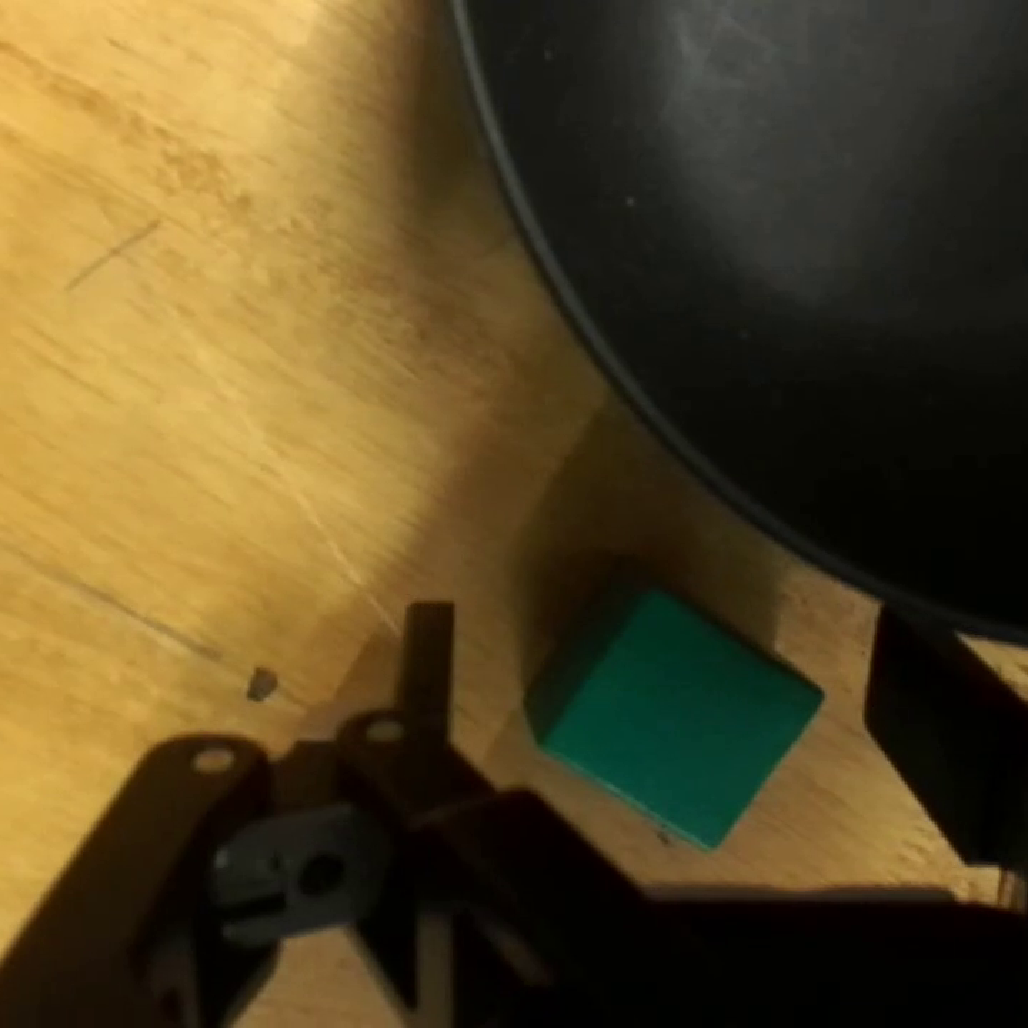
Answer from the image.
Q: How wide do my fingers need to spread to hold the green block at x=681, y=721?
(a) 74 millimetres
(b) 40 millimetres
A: b
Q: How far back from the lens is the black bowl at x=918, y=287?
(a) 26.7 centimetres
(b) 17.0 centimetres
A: b
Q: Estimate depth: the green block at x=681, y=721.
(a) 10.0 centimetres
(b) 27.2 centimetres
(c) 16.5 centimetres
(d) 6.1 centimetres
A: c
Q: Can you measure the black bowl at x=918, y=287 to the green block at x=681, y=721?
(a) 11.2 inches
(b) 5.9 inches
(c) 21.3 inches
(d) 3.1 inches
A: d
